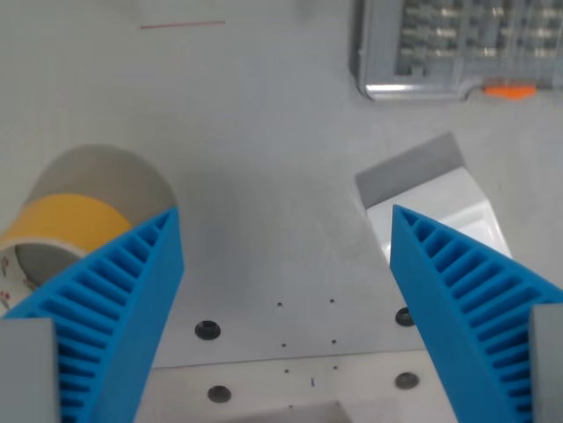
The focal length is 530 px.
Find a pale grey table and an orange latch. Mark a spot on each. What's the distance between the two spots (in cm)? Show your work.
Pale grey table: at (265, 133), depth ≈ 30.9 cm
Orange latch: at (508, 91), depth ≈ 28.2 cm
Gap across the image ≈ 13.0 cm
Depth gap = 30.9 − 28.2 = 2.7 cm
Distance = √(gap across the image² + depth gap²) = √(13.0² + 2.7²) = 13.3 cm
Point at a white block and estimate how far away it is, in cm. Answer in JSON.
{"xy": [448, 199], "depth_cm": 29.8}
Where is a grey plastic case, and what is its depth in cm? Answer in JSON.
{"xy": [457, 48], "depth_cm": 27.2}
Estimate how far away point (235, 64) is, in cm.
29.1
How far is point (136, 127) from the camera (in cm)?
30.6
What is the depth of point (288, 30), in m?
0.283
